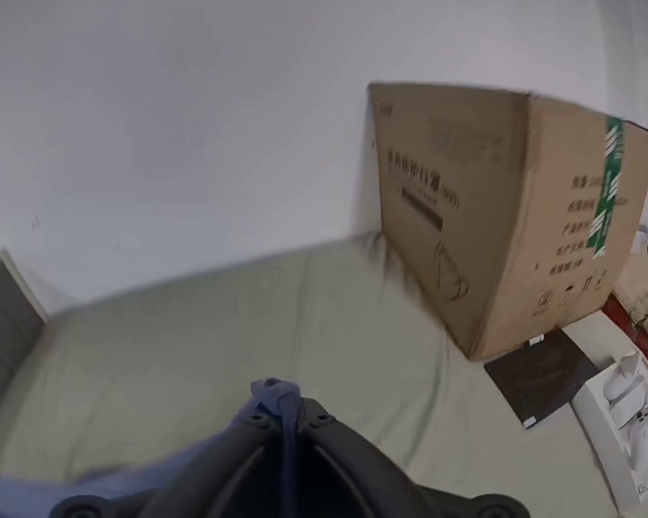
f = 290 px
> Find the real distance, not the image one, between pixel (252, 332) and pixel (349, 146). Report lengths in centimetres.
~61.1 centimetres
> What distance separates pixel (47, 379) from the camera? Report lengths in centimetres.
Depth: 55.8 centimetres.
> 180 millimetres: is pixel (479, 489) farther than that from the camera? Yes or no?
Yes
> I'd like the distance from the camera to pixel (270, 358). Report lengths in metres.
Approximately 0.603 metres.
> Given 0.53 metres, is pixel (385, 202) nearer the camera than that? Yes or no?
No
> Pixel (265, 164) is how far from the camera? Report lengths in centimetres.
Approximately 82.4 centimetres.
